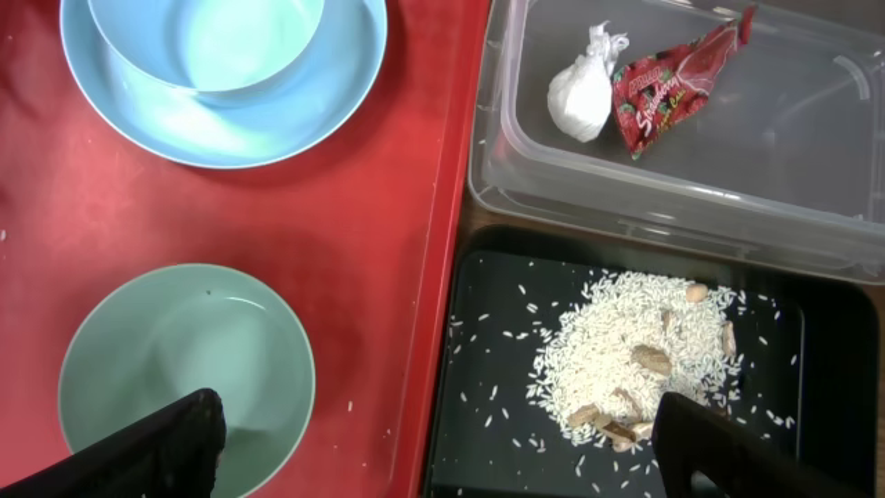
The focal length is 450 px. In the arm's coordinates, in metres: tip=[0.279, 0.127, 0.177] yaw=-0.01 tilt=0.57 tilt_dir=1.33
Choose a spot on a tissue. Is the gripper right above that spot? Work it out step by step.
Tissue: pixel (578, 96)
Going straight down, the gripper lands at: (396, 341)
Error right in the image ≈ 0.105 m
Error up in the image ≈ 0.146 m
Image right, in the arm's axes = (cos(yaw), sin(yaw)) = (cos(-0.01), sin(-0.01)) = (1.000, -0.010)
Image up, in the arm's axes = (-sin(yaw), cos(yaw)) = (0.010, 1.000)
Move = error right × image right + error up × image up = 0.105 × (1.000, -0.010) + 0.146 × (0.010, 1.000) = (0.106, 0.145) m
New position = tip + move = (0.279, 0.127) + (0.106, 0.145) = (0.385, 0.272) m
Distance to move = √(0.106² + 0.145²) = 0.180 m
Lined up (within 0.02 m)? 0.180 ≥ 0.02, so no
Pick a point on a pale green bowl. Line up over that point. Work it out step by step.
Pale green bowl: pixel (195, 329)
Going straight down, the gripper lands at: (396, 341)
Error right in the image ≈ -0.117 m
Error up in the image ≈ 0.008 m
Image right, in the arm's axes = (cos(yaw), sin(yaw)) = (cos(-0.01), sin(-0.01)) = (1.000, -0.010)
Image up, in the arm's axes = (-sin(yaw), cos(yaw)) = (0.010, 1.000)
Move = error right × image right + error up × image up = -0.117 × (1.000, -0.010) + 0.008 × (0.010, 1.000) = (-0.117, 0.009) m
New position = tip + move = (0.279, 0.127) + (-0.117, 0.009) = (0.162, 0.136) m
Distance to move = √((-0.117)² + 0.009²) = 0.117 m
Already lined up (within 0.02 m)? 0.117 ≥ 0.02, so no
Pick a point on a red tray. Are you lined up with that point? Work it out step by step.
Red tray: pixel (333, 222)
Going straight down, the gripper lands at: (396, 341)
Error right in the image ≈ -0.040 m
Error up in the image ≈ 0.074 m
Image right, in the arm's axes = (cos(yaw), sin(yaw)) = (cos(-0.01), sin(-0.01)) = (1.000, -0.010)
Image up, in the arm's axes = (-sin(yaw), cos(yaw)) = (0.010, 1.000)
Move = error right × image right + error up × image up = -0.040 × (1.000, -0.010) + 0.074 × (0.010, 1.000) = (-0.039, 0.074) m
New position = tip + move = (0.279, 0.127) + (-0.039, 0.074) = (0.240, 0.201) m
Distance to move = √((-0.039)² + 0.074²) = 0.084 m
Lined up (within 0.02 m)? 0.084 ≥ 0.02, so no
